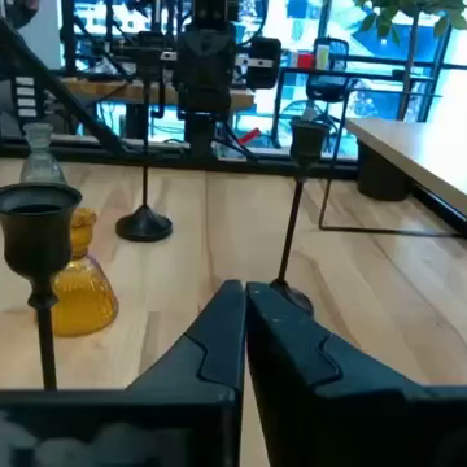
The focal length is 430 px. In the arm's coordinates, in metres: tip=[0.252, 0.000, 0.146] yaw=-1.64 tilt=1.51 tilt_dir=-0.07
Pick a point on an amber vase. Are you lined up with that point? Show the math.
Amber vase: at (83, 311)
Going straight down, the gripper lands: below the image
Error right in the image ≈ -0.108 m
Error up in the image ≈ 0.189 m
Image right, in the arm's axes = (cos(yaw), sin(yaw)) = (cos(-1.64), sin(-1.64)) = (-0.069, -0.998)
Image up, in the arm's axes = (-sin(yaw), cos(yaw)) = (0.998, -0.069)
Move = error right × image right + error up × image up = -0.108 × (-0.069, -0.998) + 0.189 × (0.998, -0.069) = (0.196, 0.095) m
Goal = tip + move = (0.252, 0.000) + (0.196, 0.095) = (0.448, 0.095) m
Distance to move = √(0.196² + 0.095²) = 0.218 m
Lined up (within 0.02 m)? 0.218 ≥ 0.02, so no
